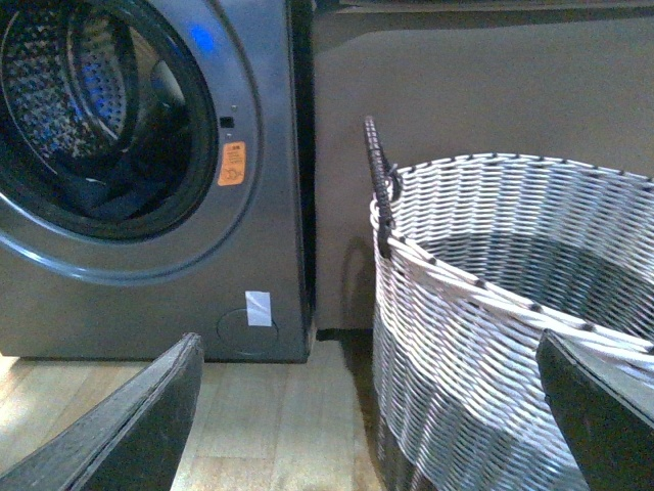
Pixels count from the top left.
1. Fingertips: closer than 60 cm to the basket handle?
yes
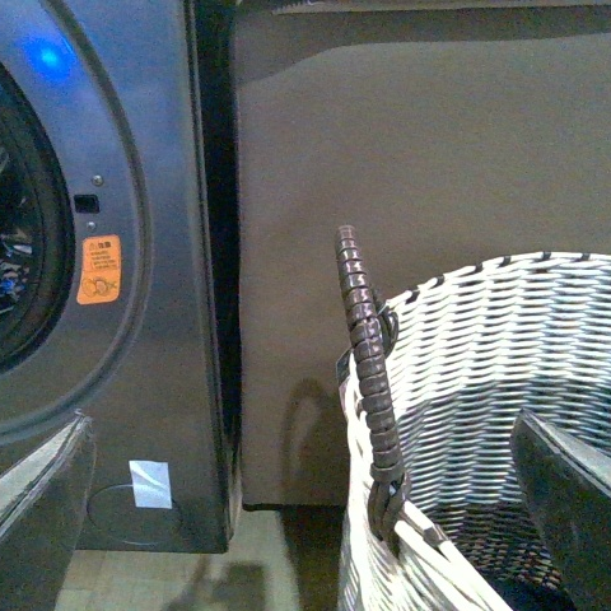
2. Fingertips: closer than 20 cm to the woven basket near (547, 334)?
no
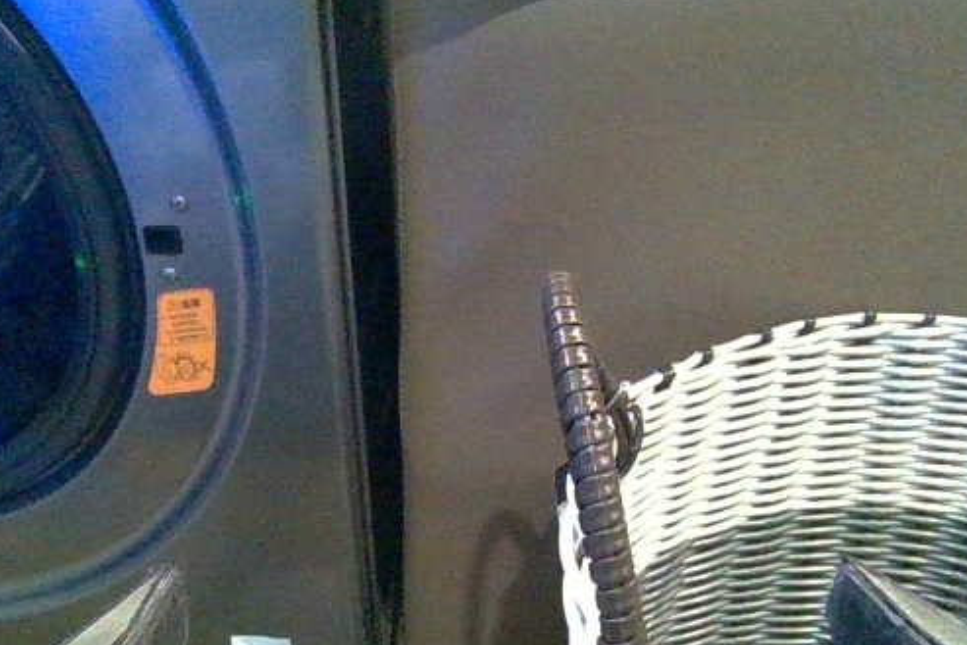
3. Fingertips: closer than 20 cm to the woven basket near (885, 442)?
no
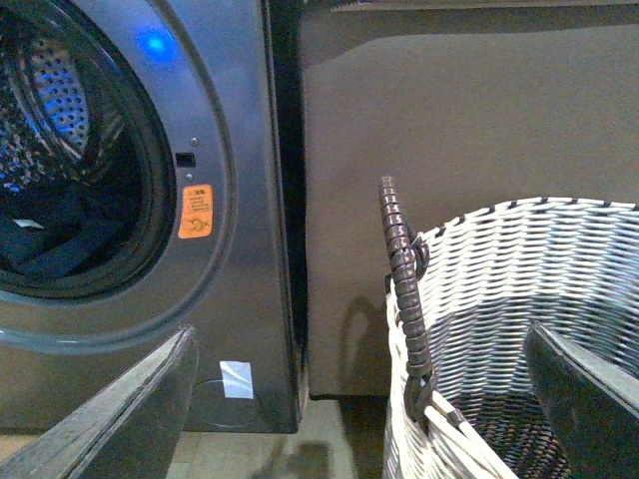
4. Fingertips: closer than 17 cm to the woven basket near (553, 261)?
no
